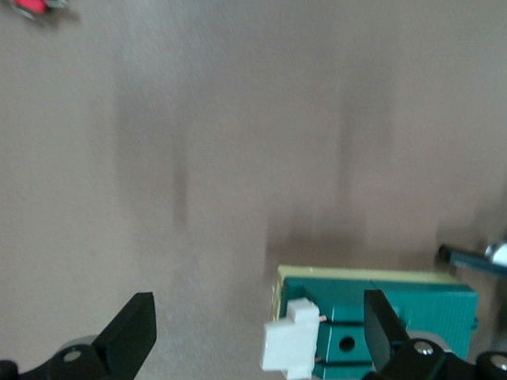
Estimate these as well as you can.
[request] Where does the toggle @ <290, 348> sit, left or right, with respect to the gripper?
[reply] right
[request] Along the approach direction, how far must the gripper still advance to reach the toggle @ <290, 348> in millimetres?
[reply] 9
[request] wrist view, fingers at the toggle @ <290, 348>, up or down?
[reply] down
